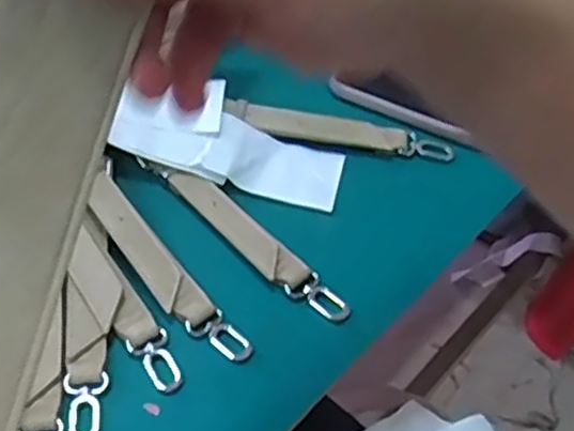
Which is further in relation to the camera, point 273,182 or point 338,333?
point 273,182

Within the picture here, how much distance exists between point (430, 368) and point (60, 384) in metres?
0.875

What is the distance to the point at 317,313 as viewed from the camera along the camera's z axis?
18.81 inches

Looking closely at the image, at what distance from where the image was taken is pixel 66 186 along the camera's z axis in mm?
195

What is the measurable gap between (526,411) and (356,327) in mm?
908

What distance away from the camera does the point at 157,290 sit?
1.535ft

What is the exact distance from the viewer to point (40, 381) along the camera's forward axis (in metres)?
0.425

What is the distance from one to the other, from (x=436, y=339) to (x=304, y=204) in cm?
87.5

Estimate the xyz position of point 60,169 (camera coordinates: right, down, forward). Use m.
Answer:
(-0.060, -0.012, 0.194)

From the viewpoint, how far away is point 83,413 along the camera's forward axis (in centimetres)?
41.7

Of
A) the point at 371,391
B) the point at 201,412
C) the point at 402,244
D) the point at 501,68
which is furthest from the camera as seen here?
the point at 371,391

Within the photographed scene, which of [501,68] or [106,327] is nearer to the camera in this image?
[501,68]

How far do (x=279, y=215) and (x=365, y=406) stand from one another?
2.221 feet

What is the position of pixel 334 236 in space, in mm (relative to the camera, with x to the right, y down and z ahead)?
(33, 15, 522)

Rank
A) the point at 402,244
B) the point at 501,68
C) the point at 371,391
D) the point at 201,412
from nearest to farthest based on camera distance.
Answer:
the point at 501,68, the point at 201,412, the point at 402,244, the point at 371,391

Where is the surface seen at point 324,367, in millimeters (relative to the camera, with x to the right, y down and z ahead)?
(23, 94, 454)

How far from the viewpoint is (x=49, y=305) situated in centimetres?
19.1

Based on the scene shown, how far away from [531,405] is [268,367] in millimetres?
953

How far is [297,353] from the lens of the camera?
45.9cm

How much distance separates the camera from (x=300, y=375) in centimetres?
45.0

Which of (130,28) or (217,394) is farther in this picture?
(217,394)

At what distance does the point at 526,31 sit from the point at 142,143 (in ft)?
1.131

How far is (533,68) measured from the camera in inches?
9.60
